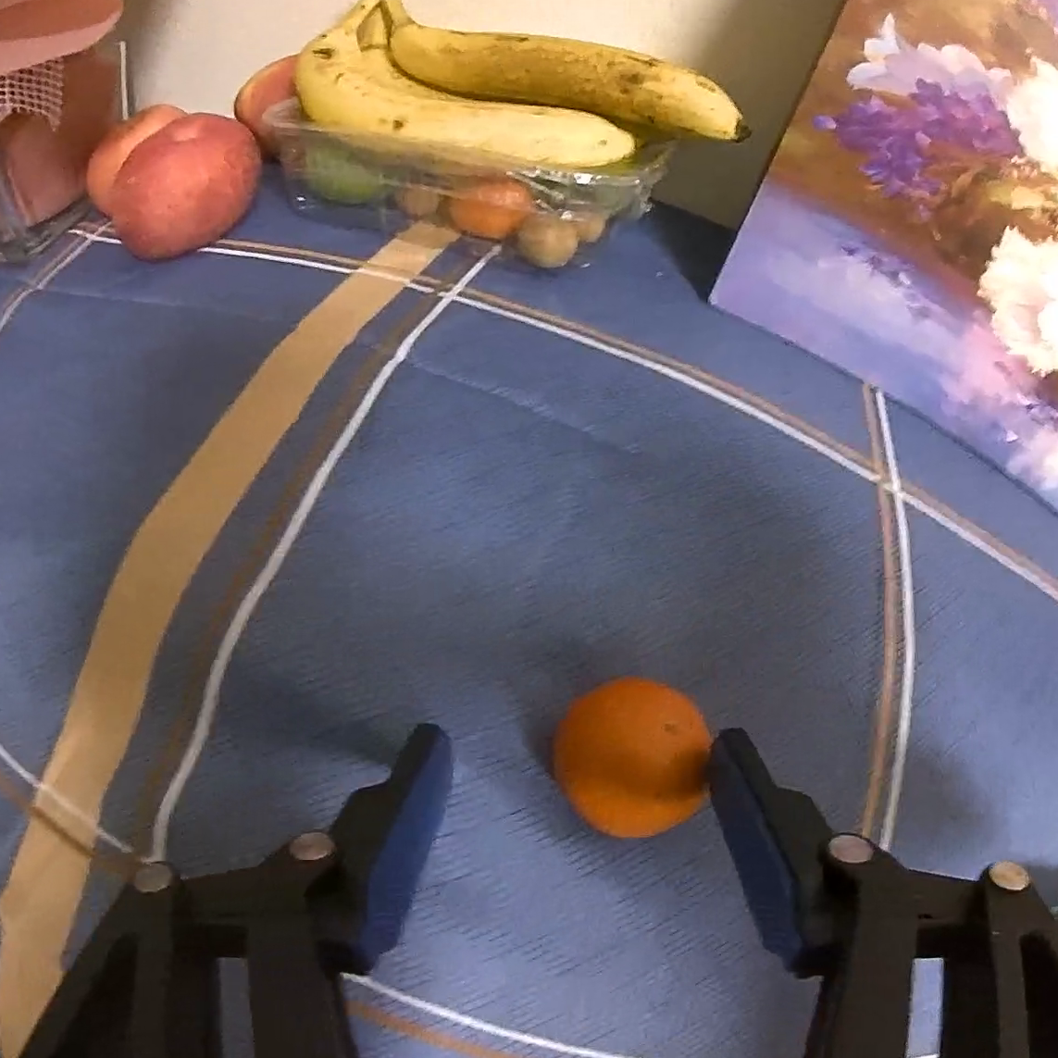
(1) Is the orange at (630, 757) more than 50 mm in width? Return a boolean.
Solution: False
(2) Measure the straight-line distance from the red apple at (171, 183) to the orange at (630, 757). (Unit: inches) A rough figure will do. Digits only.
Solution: 11
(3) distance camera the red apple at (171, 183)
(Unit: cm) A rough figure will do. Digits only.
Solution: 15
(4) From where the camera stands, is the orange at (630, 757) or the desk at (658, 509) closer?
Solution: orange
